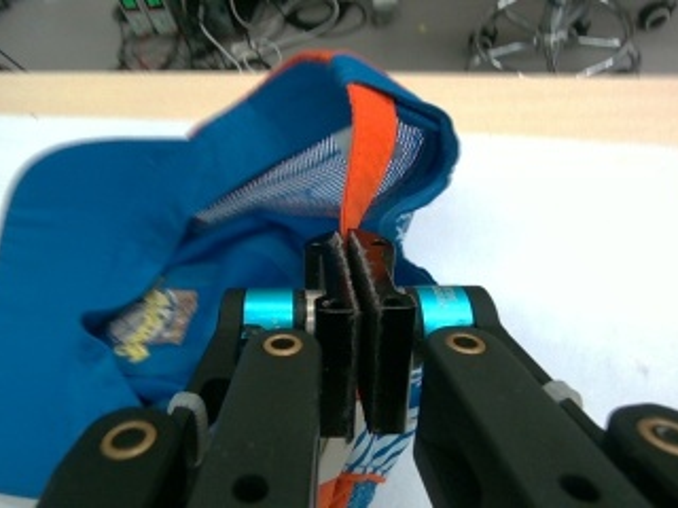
Question: point (45, 123) vs point (513, 255), which is further away
A. point (45, 123) B. point (513, 255)
Answer: A. point (45, 123)

Question: Distance of point (416, 49) from the lens?
A. 839 mm B. 1327 mm C. 531 mm D. 2100 mm
Answer: B. 1327 mm

Question: Depth reading at point (62, 39)?
A. 1105 mm B. 745 mm C. 1640 mm D. 502 mm
Answer: C. 1640 mm

Question: what depth is point (564, 56) at
A. 2389 mm B. 1137 mm
Answer: B. 1137 mm

Question: I need the actual distance from point (558, 373) to point (564, 56), not the on-screen one.
A. 2324 mm B. 1171 mm
Answer: B. 1171 mm

Question: How far is point (609, 375) from where the picture was taken?
A. 351 mm B. 50 mm C. 183 mm D. 95 mm
Answer: C. 183 mm

Question: From this vantage point, how far off is point (558, 373)?
A. 1884 mm B. 401 mm C. 869 mm D. 185 mm
Answer: D. 185 mm

